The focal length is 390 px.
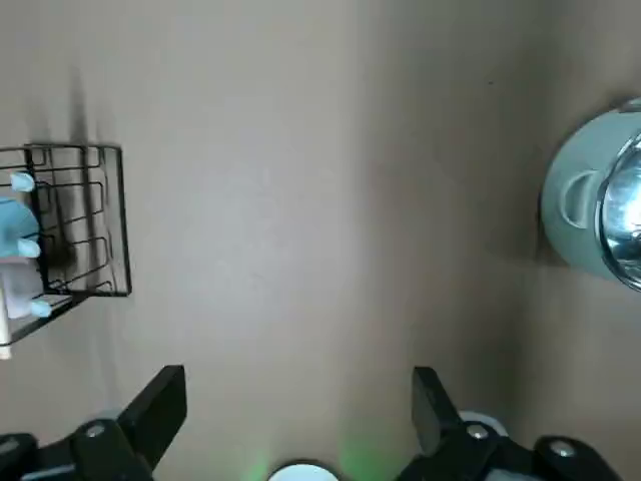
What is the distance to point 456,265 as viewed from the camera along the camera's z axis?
614 millimetres

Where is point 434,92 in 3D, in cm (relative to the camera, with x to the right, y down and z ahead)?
(16.1, -22.1, 55.6)

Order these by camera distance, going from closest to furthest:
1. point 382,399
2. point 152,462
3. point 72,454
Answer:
point 72,454
point 152,462
point 382,399

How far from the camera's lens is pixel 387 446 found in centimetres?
68.4

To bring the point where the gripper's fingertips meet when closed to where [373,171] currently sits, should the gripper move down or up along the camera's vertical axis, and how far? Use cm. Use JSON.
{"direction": "up", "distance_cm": 16.1}

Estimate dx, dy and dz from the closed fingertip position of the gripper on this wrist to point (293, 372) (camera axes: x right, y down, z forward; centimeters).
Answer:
(-3.9, 16.1, 49.5)

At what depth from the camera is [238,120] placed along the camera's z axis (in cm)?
56.1

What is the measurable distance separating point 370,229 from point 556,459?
51.9 centimetres

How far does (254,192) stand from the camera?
0.585 metres

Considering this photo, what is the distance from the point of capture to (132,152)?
0.569m

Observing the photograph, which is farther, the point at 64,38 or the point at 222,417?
the point at 222,417

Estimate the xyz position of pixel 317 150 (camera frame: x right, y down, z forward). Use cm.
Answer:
(-0.6, -14.0, 57.2)

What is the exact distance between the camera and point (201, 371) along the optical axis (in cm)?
64.9

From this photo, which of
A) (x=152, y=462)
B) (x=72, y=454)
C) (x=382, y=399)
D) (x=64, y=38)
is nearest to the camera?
(x=72, y=454)

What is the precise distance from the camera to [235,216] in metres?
0.592

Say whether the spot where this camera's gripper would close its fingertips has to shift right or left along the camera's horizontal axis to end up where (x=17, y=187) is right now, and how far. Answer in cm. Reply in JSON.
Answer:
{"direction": "left", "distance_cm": 32.4}

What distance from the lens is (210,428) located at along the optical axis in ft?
2.210

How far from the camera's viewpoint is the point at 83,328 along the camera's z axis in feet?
2.065

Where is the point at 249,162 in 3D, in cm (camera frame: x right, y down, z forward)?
(-10.7, -12.3, 57.4)

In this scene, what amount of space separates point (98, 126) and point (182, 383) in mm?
551

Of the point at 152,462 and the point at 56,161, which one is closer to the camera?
the point at 152,462

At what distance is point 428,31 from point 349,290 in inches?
15.46

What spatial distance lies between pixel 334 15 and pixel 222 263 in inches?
15.44

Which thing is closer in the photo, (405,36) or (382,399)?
(405,36)

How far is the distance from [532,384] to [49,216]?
0.829 metres

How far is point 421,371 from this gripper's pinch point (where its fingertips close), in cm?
4.7

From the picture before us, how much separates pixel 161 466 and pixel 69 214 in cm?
46.4
